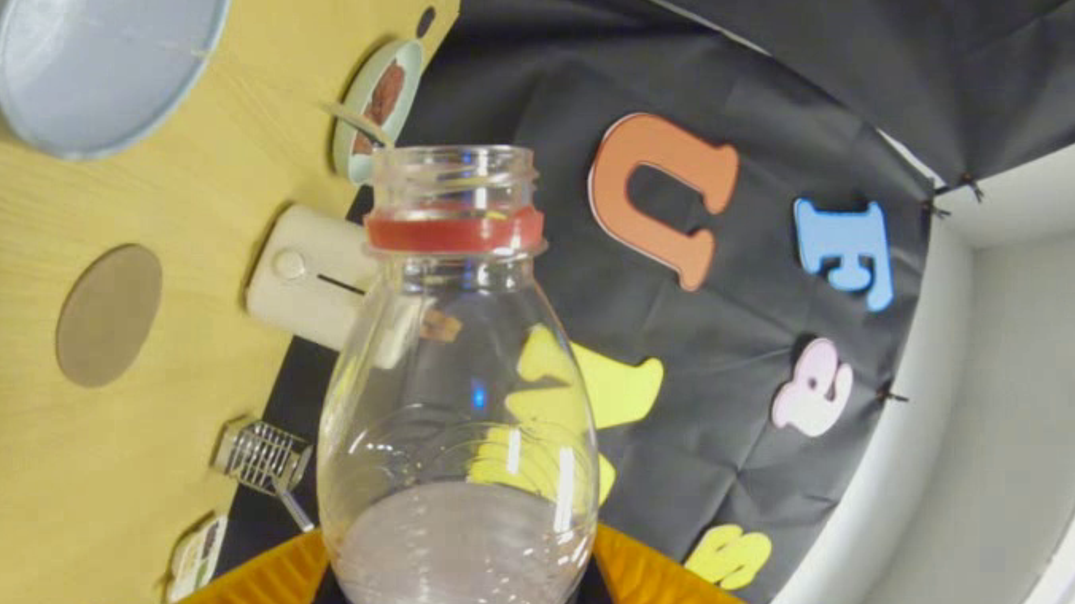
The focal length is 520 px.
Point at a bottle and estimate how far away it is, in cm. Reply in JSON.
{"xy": [455, 426], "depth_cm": 9.2}
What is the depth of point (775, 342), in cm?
99.3
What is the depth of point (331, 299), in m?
0.523
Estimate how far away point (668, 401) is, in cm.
95.0
